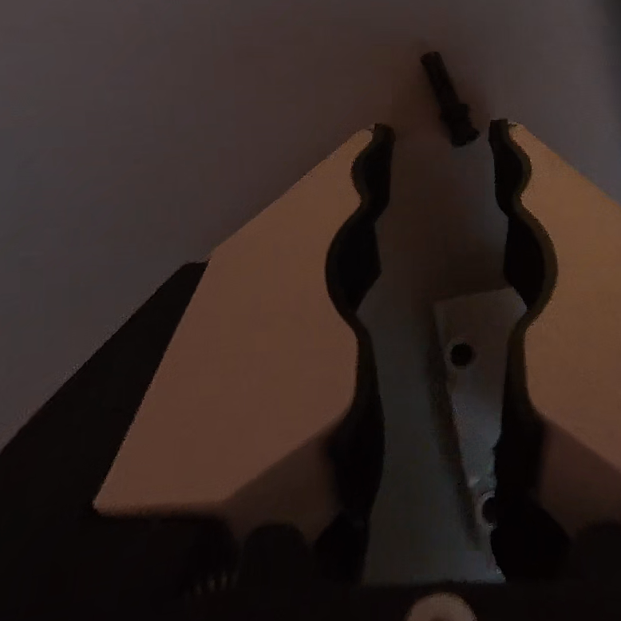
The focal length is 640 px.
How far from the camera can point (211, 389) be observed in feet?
0.271

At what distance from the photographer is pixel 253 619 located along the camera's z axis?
59 mm

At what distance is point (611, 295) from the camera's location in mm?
82

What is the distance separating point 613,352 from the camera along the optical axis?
7.6cm

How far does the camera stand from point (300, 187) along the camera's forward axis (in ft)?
0.367

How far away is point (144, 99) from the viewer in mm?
156

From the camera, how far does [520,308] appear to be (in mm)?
143
